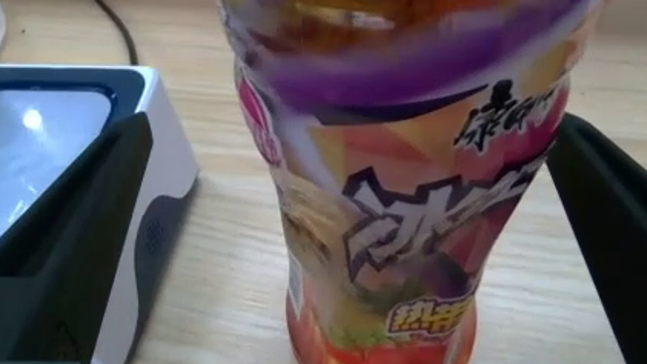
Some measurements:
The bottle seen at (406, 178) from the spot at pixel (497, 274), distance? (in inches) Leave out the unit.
6.3

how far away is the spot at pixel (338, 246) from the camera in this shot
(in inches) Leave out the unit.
3.9

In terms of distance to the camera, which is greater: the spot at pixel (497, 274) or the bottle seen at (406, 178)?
spot at pixel (497, 274)

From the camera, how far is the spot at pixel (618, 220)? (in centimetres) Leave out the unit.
9.4

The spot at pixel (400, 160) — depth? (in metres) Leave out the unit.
0.073

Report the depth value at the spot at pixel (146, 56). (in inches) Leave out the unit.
13.4

